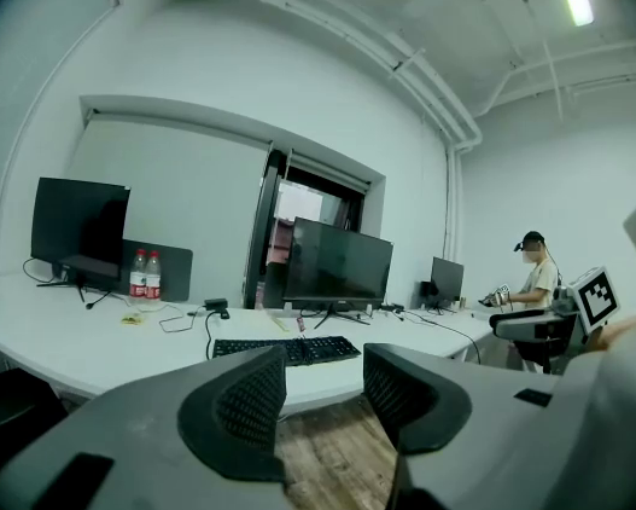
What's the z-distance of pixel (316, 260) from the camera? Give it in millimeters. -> 793 mm, roughly.
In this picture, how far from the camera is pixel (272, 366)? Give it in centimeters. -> Approximately 7.8 cm.
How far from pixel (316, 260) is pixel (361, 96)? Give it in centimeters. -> Approximately 140.3 cm.
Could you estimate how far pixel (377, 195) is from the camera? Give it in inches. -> Looks like 53.1 in.
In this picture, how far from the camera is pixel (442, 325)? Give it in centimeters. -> Looks like 96.3 cm.
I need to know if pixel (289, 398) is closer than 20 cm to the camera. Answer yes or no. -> no
